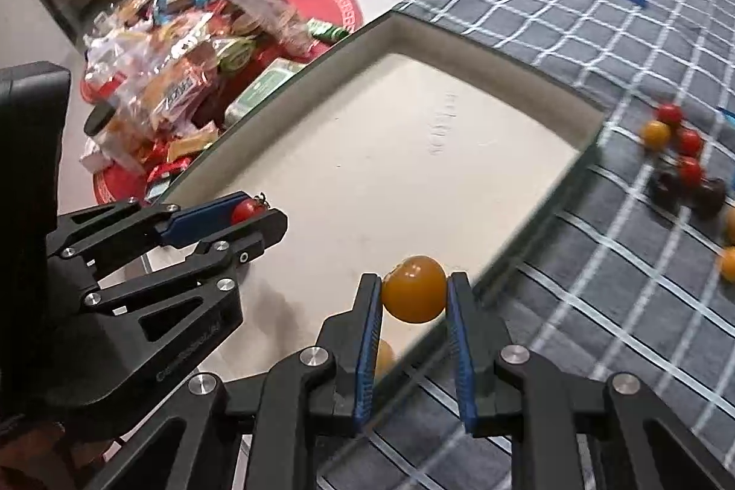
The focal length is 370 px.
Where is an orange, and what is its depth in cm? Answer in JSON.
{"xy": [415, 288], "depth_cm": 10.9}
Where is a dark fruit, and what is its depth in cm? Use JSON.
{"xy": [710, 195], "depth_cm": 18.0}
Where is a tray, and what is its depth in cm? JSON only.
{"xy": [415, 138], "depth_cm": 26.3}
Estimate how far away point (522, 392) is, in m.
0.065
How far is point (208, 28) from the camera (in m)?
0.587
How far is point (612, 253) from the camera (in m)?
0.197
